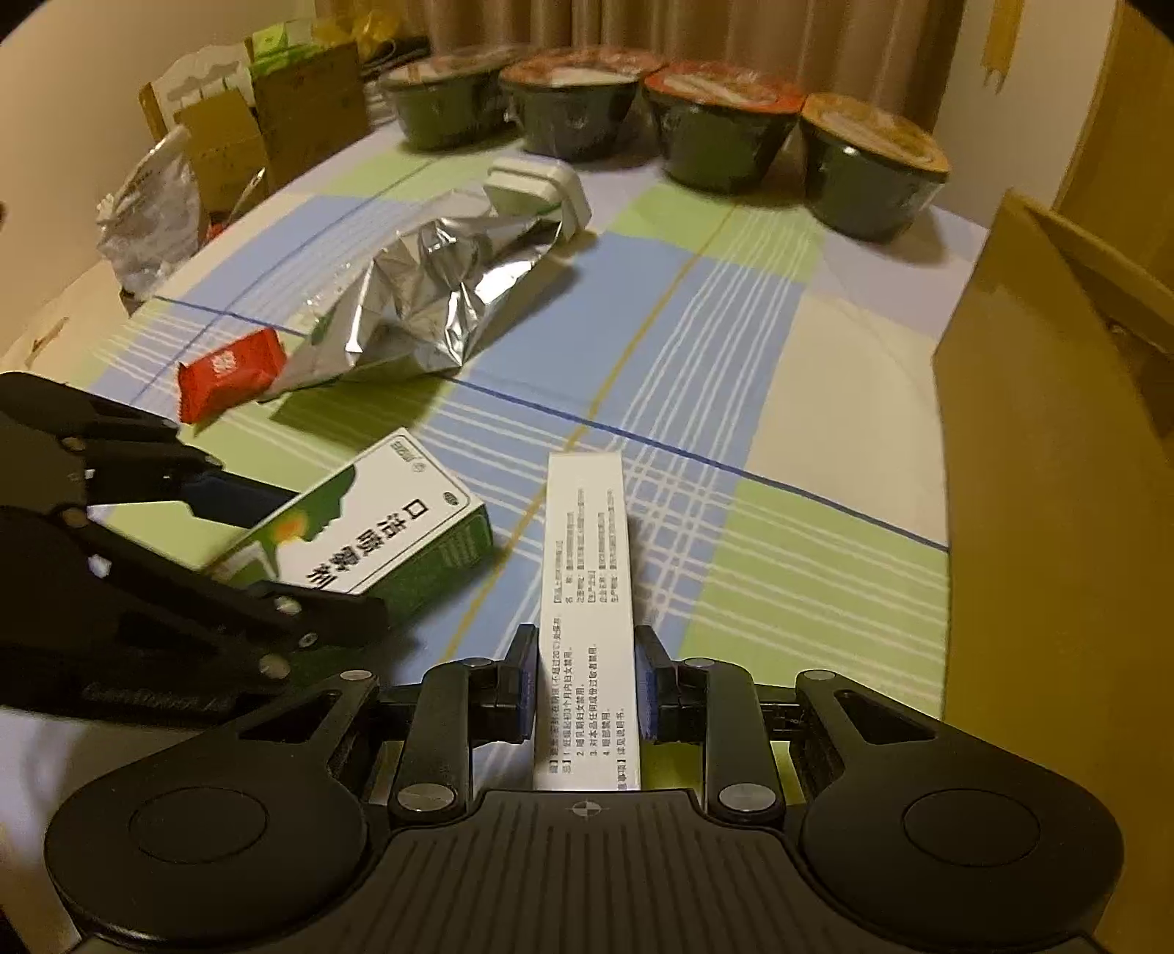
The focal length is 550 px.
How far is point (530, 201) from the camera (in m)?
0.299
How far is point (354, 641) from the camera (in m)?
0.152
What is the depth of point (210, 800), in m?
0.047
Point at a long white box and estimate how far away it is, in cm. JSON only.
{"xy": [587, 609], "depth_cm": 14.0}
